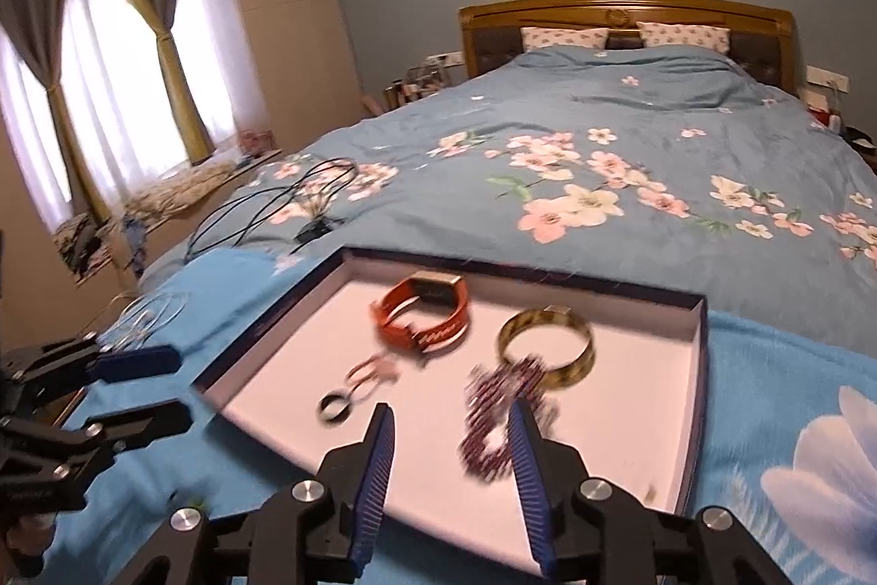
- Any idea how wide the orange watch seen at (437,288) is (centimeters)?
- Looks like 6.7 cm.
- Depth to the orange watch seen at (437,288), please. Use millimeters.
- That's 301 mm.
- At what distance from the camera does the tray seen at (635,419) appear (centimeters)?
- Roughly 20.4 cm.
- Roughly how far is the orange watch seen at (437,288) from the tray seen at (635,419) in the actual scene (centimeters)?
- Roughly 16.5 cm.
